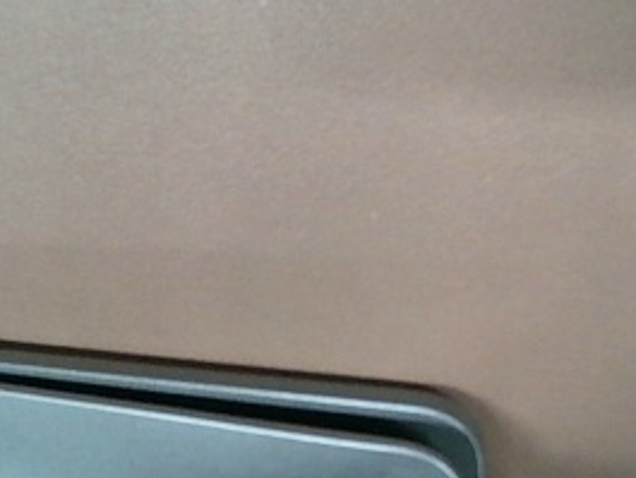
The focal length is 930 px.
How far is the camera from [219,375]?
168 mm

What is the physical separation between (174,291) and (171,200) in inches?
0.70

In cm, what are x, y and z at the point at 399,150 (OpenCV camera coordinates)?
(1.3, -1.3, 14.5)

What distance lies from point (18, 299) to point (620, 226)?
0.368 ft

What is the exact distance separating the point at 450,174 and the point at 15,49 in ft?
0.249

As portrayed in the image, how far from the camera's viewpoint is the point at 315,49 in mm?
143

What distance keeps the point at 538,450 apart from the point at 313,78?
0.241ft

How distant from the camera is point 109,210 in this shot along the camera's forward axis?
16.5cm

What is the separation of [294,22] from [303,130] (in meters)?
0.017

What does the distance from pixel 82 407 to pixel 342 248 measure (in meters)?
0.061

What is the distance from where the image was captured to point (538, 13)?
0.430 ft

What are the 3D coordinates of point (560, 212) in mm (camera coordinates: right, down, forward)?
(37, -4, 141)

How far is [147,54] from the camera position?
152mm

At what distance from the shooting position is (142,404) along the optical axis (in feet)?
0.566

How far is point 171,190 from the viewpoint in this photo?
0.525ft

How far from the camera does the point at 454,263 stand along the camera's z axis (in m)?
0.149

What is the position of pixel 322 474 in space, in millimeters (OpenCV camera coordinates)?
(1, 42, 163)

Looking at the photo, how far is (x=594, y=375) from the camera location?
149mm
